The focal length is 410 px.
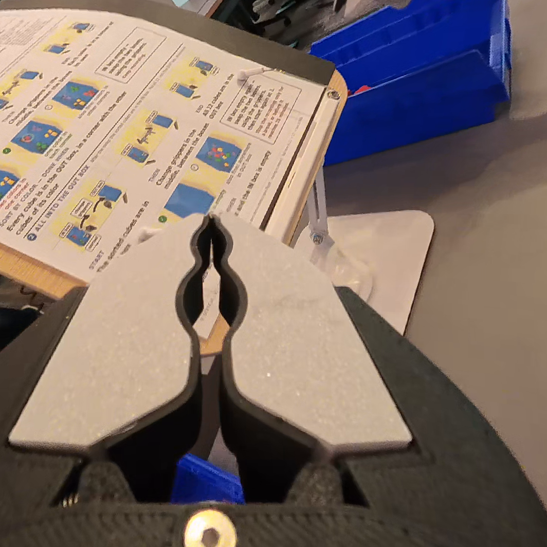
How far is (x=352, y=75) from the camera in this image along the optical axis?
704 mm

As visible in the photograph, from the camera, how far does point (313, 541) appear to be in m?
0.052

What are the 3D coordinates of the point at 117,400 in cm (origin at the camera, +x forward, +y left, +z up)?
(6.7, 2.7, -2.1)

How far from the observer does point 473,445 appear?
0.070m

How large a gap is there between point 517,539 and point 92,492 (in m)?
0.055

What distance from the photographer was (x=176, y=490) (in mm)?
426

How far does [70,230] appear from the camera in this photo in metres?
0.283

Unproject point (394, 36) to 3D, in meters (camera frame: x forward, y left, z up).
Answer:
(0.641, -0.174, 0.361)

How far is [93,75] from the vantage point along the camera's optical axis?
1.163 ft

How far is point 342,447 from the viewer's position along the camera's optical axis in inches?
2.62

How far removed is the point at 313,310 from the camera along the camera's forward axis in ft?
0.298

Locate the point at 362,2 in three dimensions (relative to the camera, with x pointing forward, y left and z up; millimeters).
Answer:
(452, -91, 296)

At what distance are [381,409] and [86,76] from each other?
39.8cm

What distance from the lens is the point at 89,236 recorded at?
285mm
